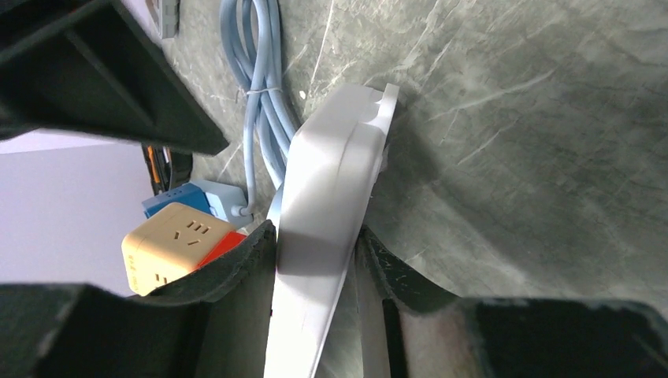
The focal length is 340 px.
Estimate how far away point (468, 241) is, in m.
0.152
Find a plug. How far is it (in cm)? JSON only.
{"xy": [182, 238], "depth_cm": 23.2}
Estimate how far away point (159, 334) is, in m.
0.048
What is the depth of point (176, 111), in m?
0.165
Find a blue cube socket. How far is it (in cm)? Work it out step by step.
Location: (187, 194)
Edge pixels: (142, 202), (205, 198)
Apparent size = sqrt((205 - 142)**2 + (202 - 198)**2) = 63 px
Real size ~ 7.1 cm
Distance from the camera = focal length * real size / apparent size = 340 * 7.1 / 63 = 38.3 cm
